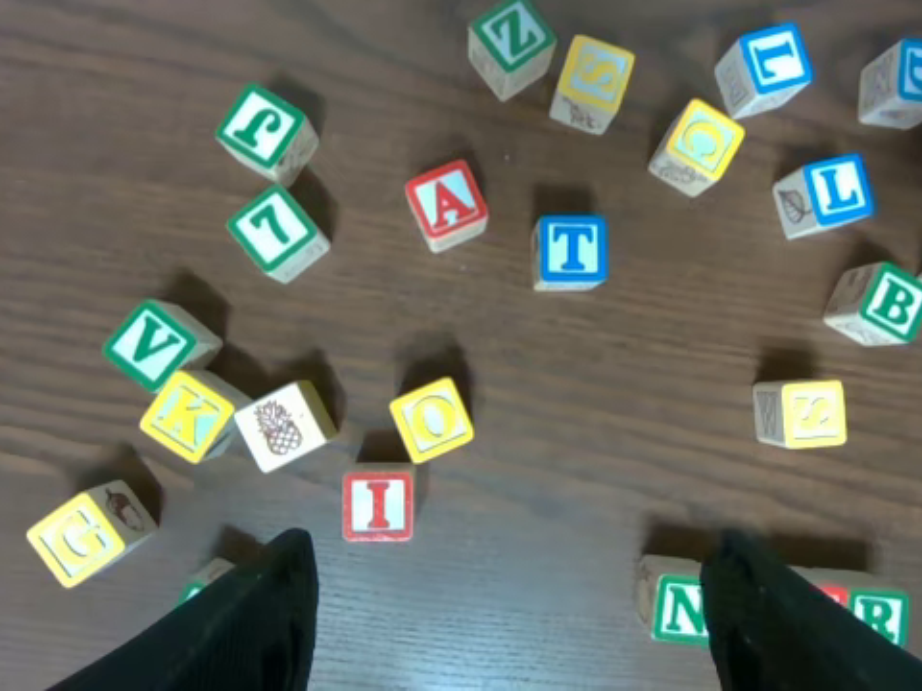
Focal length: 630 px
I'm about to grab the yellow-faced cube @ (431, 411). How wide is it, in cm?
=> approximately 3.0 cm
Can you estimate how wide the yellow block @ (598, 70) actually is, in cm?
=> approximately 2.9 cm
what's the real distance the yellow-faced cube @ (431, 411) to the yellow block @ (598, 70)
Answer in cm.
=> approximately 17.3 cm
